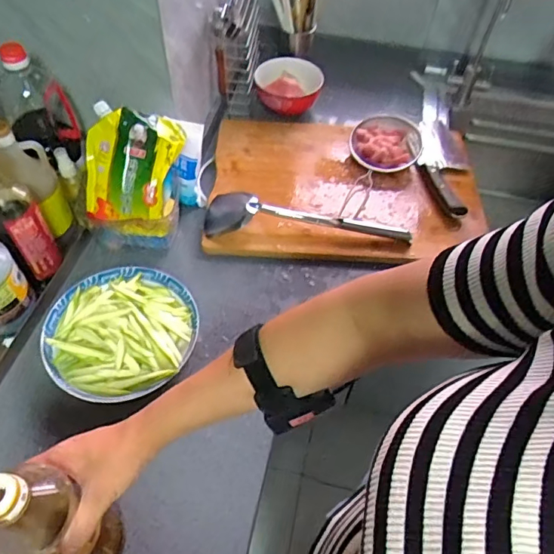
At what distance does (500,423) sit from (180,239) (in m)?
0.67

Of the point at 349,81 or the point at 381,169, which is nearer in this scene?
the point at 381,169

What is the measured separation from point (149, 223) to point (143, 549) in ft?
1.40

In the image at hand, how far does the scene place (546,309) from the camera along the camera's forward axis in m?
0.26

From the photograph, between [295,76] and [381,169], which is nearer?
[381,169]

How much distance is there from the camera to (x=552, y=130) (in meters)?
1.10

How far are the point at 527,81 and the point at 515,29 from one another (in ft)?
0.42

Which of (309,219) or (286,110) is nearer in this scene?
(309,219)

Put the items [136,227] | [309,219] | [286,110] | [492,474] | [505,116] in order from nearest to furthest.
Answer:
[492,474] → [136,227] → [309,219] → [286,110] → [505,116]

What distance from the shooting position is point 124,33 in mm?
696

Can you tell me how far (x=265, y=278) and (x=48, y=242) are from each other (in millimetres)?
320

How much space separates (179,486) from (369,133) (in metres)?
0.68

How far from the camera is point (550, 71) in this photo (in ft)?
3.79

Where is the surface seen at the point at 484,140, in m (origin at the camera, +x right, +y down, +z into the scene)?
(0.475, -0.314, 1.142)

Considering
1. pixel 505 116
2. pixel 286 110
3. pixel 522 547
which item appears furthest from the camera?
pixel 505 116

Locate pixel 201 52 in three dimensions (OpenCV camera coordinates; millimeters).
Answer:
(-133, -392, 870)

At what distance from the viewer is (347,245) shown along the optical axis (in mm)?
798

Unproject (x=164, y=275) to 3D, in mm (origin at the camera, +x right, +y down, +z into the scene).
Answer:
(-165, -2, 735)

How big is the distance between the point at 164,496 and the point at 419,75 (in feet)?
3.25

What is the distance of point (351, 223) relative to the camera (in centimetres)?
81.7

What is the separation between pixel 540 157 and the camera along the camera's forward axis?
47.71 inches

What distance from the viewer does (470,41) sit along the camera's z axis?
1.10 metres

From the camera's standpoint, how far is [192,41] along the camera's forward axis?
84.8 centimetres
